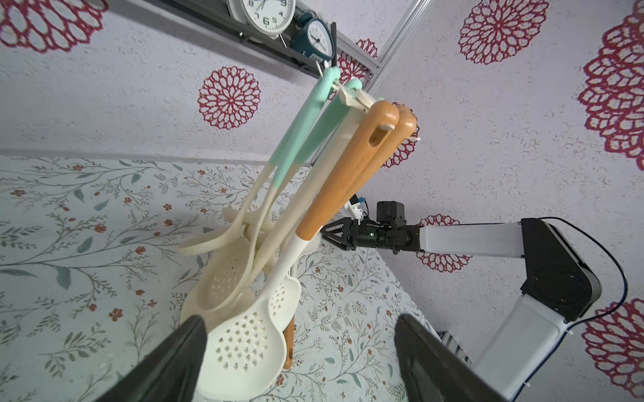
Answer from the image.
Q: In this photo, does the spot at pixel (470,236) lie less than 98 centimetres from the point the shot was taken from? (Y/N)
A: Y
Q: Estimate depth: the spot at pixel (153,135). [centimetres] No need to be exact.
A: 55
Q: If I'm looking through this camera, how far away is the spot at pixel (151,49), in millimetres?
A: 430
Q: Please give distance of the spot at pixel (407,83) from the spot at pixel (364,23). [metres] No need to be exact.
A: 0.23
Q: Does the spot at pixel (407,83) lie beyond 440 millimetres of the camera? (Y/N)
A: Y
